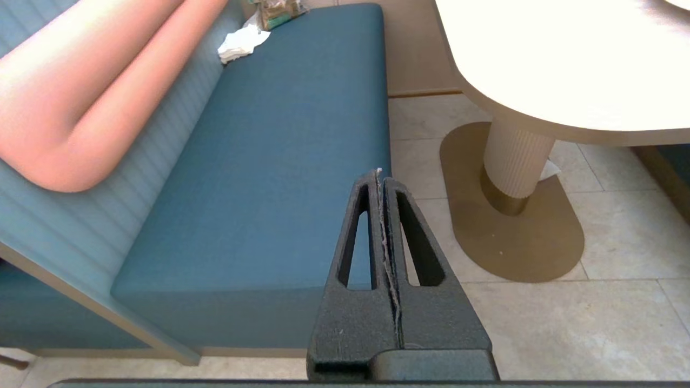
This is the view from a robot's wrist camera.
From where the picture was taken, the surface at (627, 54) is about 16.3 inches away.
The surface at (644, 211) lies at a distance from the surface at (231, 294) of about 51.4 inches.
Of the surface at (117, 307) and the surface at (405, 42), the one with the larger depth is the surface at (405, 42).
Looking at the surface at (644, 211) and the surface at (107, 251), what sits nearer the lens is the surface at (107, 251).
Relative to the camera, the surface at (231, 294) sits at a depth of 22.7 inches.
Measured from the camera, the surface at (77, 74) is 21.0 inches away.
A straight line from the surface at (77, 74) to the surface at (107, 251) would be 11.2 inches long.
